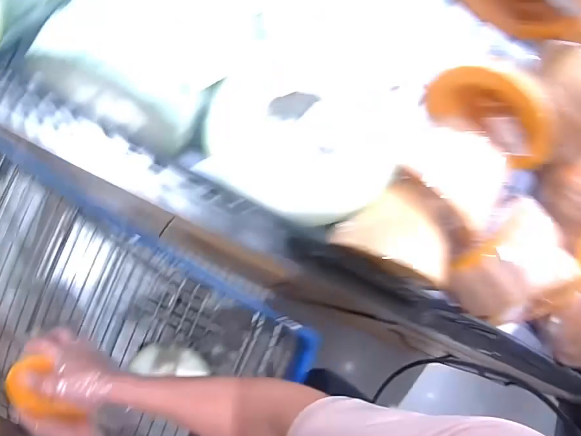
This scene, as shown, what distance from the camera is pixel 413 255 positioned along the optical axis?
0.367 metres

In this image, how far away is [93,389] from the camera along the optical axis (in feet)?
1.301

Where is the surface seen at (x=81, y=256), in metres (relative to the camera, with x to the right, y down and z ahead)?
(-0.398, 0.072, 0.685)

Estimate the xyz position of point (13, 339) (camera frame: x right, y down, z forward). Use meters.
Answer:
(-0.542, 0.232, 0.615)

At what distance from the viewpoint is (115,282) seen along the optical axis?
0.716 m

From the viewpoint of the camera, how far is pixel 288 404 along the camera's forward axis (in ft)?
1.105

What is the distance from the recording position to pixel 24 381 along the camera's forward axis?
1.334ft

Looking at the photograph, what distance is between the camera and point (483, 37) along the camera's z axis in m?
0.430

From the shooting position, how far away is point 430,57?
0.411 meters

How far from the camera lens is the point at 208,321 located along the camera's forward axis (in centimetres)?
74.4

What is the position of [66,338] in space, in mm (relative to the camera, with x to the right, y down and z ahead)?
(-313, 166, 475)

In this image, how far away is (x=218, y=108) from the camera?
13.66 inches
